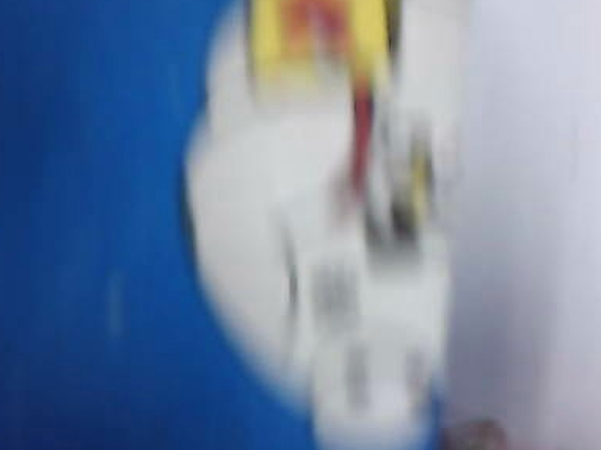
Looking through the camera, pixel [284, 433] is about 7.8 centimetres away.
From the camera's viewpoint, the closer of pixel [484, 284] and pixel [76, 19] is pixel [76, 19].
The range from the camera to pixel [512, 361] is 11.6 centimetres.
The distance between the lens and pixel [344, 124] is 7.8 centimetres.
From where the picture was taken, pixel [571, 353] is about 11.6 centimetres away.
Taking depth into account, pixel [571, 353] and pixel [512, 361] are 0.9 centimetres apart.
